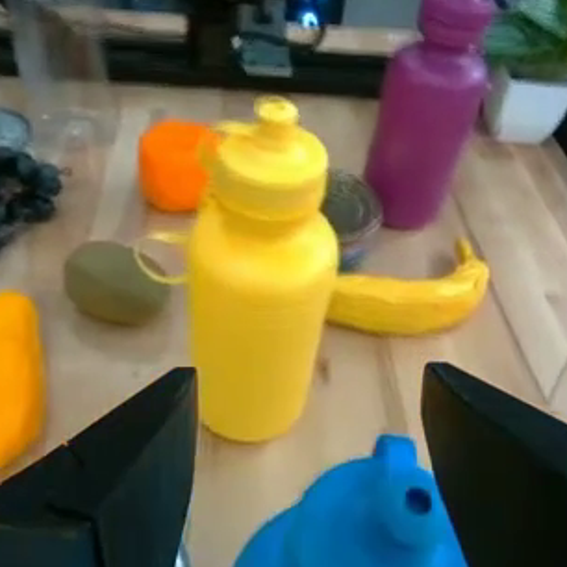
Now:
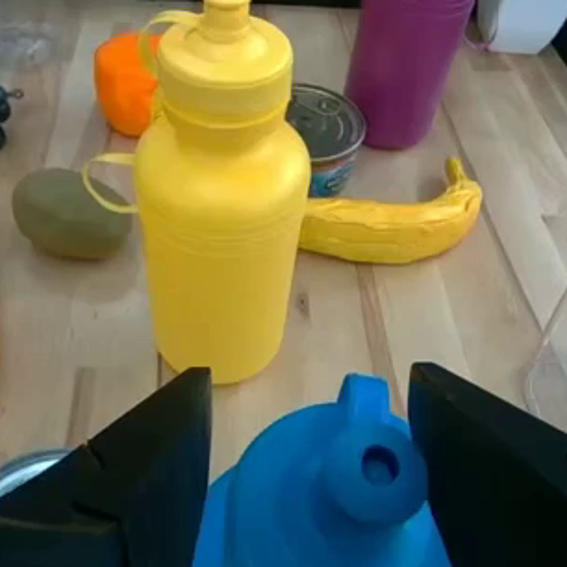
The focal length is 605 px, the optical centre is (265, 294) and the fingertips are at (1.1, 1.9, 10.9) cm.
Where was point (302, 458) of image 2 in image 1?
[350, 499]
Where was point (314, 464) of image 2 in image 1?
[361, 503]
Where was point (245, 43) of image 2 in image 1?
[289, 150]
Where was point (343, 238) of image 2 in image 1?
[363, 311]
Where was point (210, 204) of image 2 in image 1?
[251, 283]
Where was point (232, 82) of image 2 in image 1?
[278, 183]
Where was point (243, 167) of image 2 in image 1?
[281, 252]
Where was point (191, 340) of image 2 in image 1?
[228, 402]
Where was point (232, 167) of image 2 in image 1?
[271, 252]
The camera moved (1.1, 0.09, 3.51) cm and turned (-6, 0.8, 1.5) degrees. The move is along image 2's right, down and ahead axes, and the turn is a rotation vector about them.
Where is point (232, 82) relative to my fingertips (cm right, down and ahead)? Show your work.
In image 1: (278, 183)
Lens distortion: small
Without the rotation = (278, 183) rotated by (6, -0.8, -1.5) degrees = (266, 116)
Shift in x = 266 − 232 = 34 px
Pixels from centre = 266 − 265 = 1 px
Depth = (focal length × move right − pixels from centre × move ahead) ÷ shift = (605 × 1.1 − 1 × 3.51) ÷ 34 = (665.5 − 3.51) ÷ 34 = 661.99 ÷ 34 = 19.5 cm
Right of the camera = (x − centre x) × depth ÷ focal length = (232 − 265) × 19.5 ÷ 605 = -1.1 cm
Down from the camera = (y − centre y) × depth ÷ focal length = (82 − 294) × 19.5 ÷ 605 = -6.8 cm
Offset = (right, down, depth) − fingertips = (-1.1, -6.8, 19.5) − (1.1, 1.9, 10.9) = (-2.2, -8.7, 8.6) cm
Between the fingers? no
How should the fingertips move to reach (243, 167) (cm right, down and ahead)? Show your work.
In image 1: (281, 252)
Lens distortion: small
Without the rotation = (281, 252) rotated by (6, -0.8, -1.5) degrees = (271, 187)
Shift in x = 271 − 243 = 28 px
Pixels from centre = 271 − 265 = 6 px
Depth = (focal length × move right − pixels from centre × move ahead) ÷ shift = (605 × 1.1 − 6 × 3.51) ÷ 28 = (665.5 − 21.06) ÷ 28 = 644.44 ÷ 28 = 23.0 cm
Right of the camera = (x − centre x) × depth ÷ focal length = (243 − 265) × 23.0 ÷ 605 = -0.8 cm
Down from the camera = (y − centre y) × depth ÷ focal length = (167 − 294) × 23.0 ÷ 605 = -4.8 cm
Offset = (right, down, depth) − fingertips = (-0.8, -4.8, 23.0) − (1.1, 1.9, 10.9) = (-1.9, -6.7, 12.1) cm
Between the fingers? no
